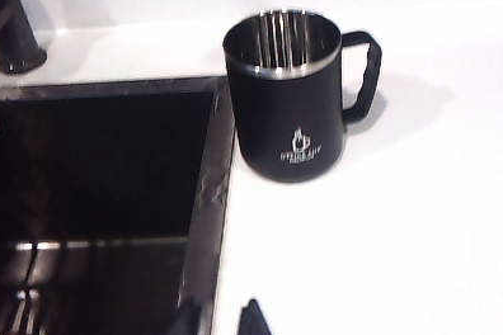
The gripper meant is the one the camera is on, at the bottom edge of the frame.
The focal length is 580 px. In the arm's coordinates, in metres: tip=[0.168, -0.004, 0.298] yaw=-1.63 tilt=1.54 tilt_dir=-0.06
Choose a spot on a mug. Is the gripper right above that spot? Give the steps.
Mug: pixel (291, 107)
Spot straight below the gripper: below the picture
Gap right in the picture ≈ 0.001 m
Gap up in the picture ≈ 0.266 m
Picture right, in the arm's axes = (cos(yaw), sin(yaw)) = (cos(-1.63), sin(-1.63)) = (-0.059, -0.998)
Picture up, in the arm's axes = (-sin(yaw), cos(yaw)) = (0.998, -0.059)
Move = gap right · picture right + gap up · picture up = 0.001 · (-0.059, -0.998) + 0.266 · (0.998, -0.059) = (0.265, -0.017) m
New position = tip + move = (0.168, -0.004) + (0.265, -0.017) = (0.433, -0.021) m
Length of the move = √(0.265² + (-0.017)²) = 0.266 m
Lined up (within 0.02 m)? 0.266 ≥ 0.02, so no
